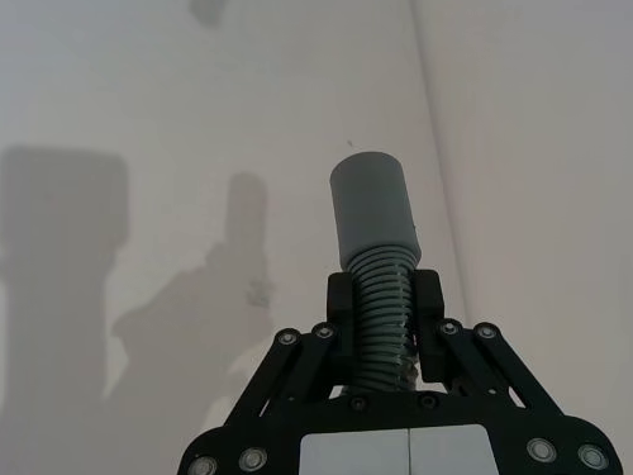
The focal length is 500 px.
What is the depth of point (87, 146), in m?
0.253
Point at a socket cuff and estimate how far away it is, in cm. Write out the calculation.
Location: (374, 202)
Endpoints: (335, 215), (409, 205)
Apparent span = sqrt((409 - 335)**2 + (215 - 205)**2) = 75 px
Real span ~ 2.6 cm
Distance = focal length * real span / apparent span = 500 * 2.6 / 75 = 17.3 cm
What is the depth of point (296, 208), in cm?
33.4
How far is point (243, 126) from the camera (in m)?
0.319
